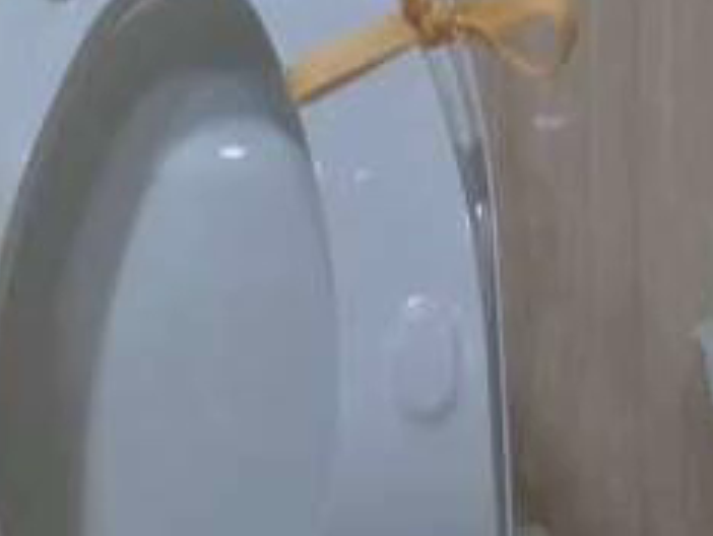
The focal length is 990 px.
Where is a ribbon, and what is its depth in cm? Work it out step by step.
Position in the image: (495, 16)
Edge pixels: (323, 44), (578, 18)
Apparent span = sqrt((578 - 323)^2 + (44 - 18)^2) = 256 px
True span ≈ 14.4 cm
Depth = focal length * true span / apparent span = 990 * 14.4 / 256 = 55.7 cm
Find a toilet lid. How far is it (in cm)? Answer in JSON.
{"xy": [169, 321], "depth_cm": 60.9}
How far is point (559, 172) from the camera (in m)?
0.863
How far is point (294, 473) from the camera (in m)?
0.593
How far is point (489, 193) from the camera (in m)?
0.531
